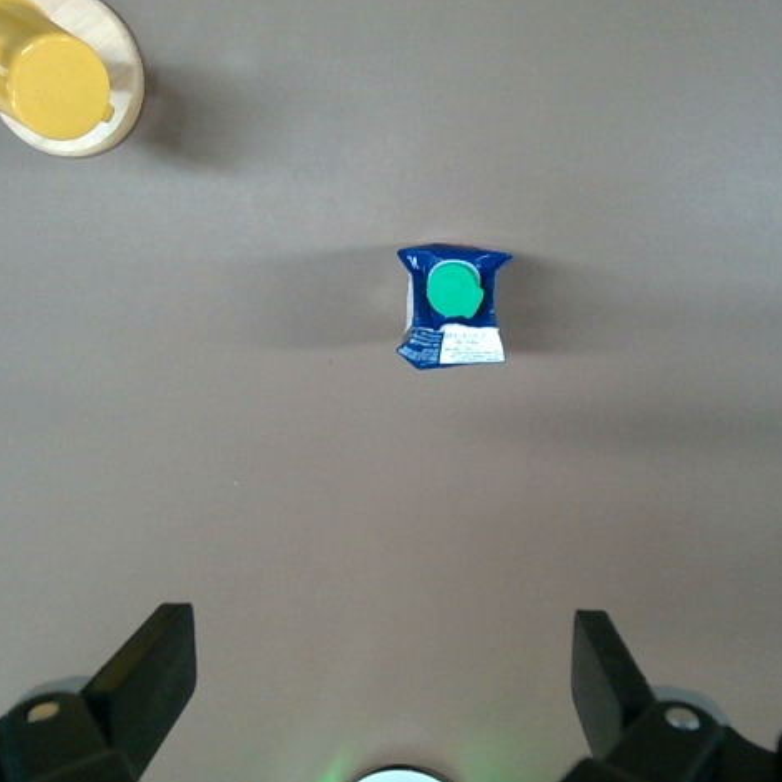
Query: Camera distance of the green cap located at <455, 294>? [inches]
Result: 15 inches
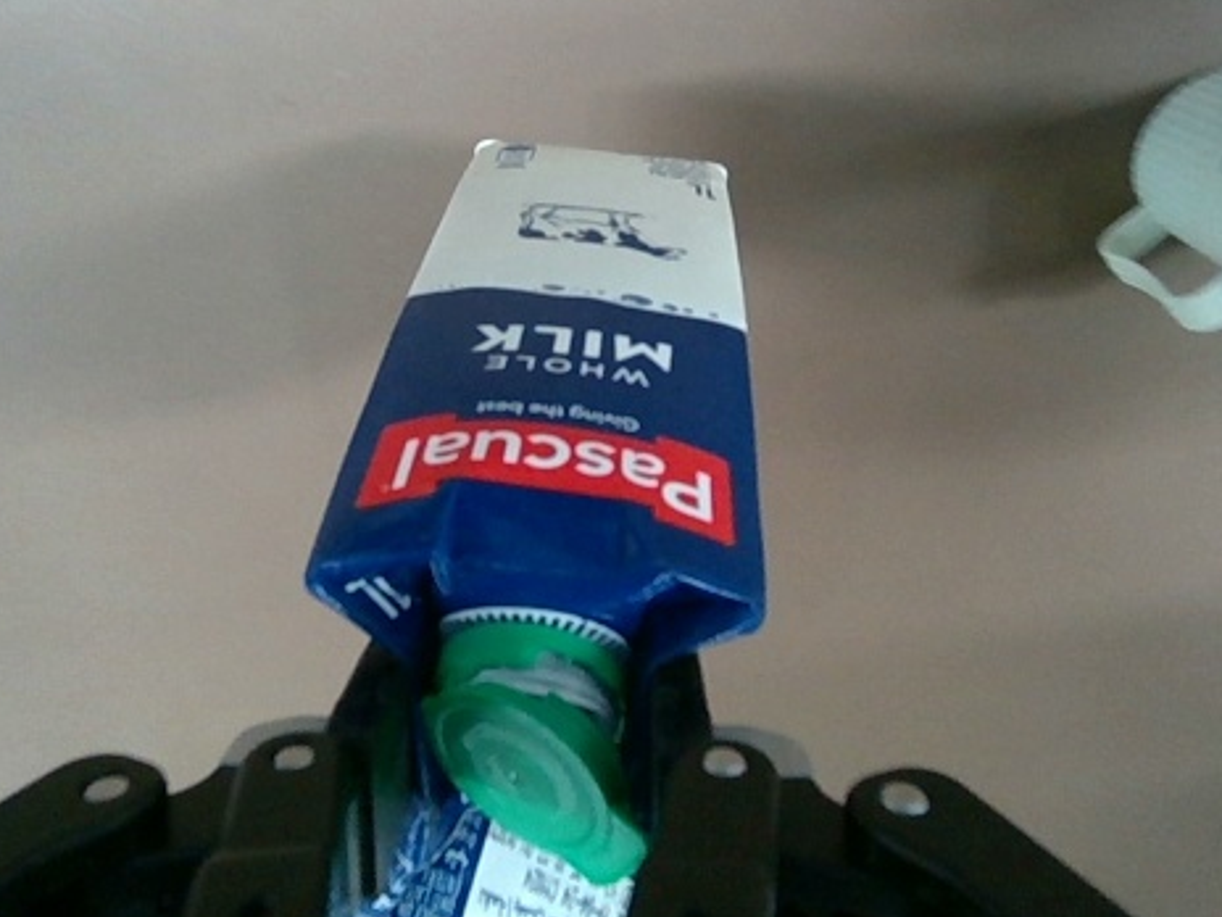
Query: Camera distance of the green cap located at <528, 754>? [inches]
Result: 5 inches
